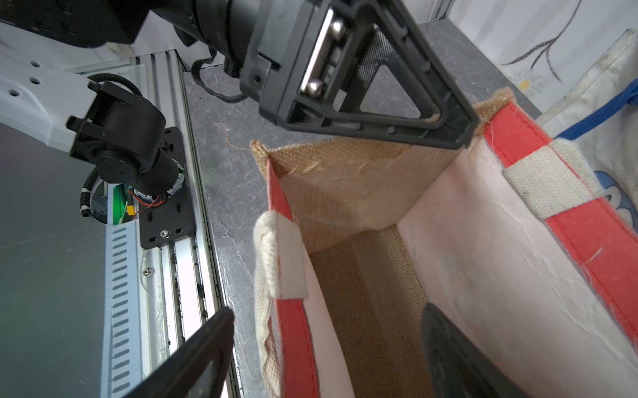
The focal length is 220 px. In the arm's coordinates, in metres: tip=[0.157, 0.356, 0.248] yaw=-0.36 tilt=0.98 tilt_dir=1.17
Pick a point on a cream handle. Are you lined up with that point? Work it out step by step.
Cream handle: pixel (276, 255)
Where the gripper would land if it went straight down: (315, 326)
Error right in the picture: about -0.023 m
Error up in the picture: about 0.026 m
Picture right, in the arm's axes = (cos(yaw), sin(yaw)) = (cos(-0.36), sin(-0.36)) = (0.936, -0.352)
Picture up, in the arm's axes = (-sin(yaw), cos(yaw)) = (0.352, 0.936)
Move = error right * picture right + error up * picture up = -0.023 * (0.936, -0.352) + 0.026 * (0.352, 0.936) = (-0.012, 0.032) m
New position = tip + move = (0.157, 0.356) + (-0.012, 0.032) = (0.145, 0.388) m
Distance to move = sqrt((-0.012)^2 + 0.032^2) = 0.034 m
Lined up (within 0.02 m)? 0.034 >= 0.02, so no
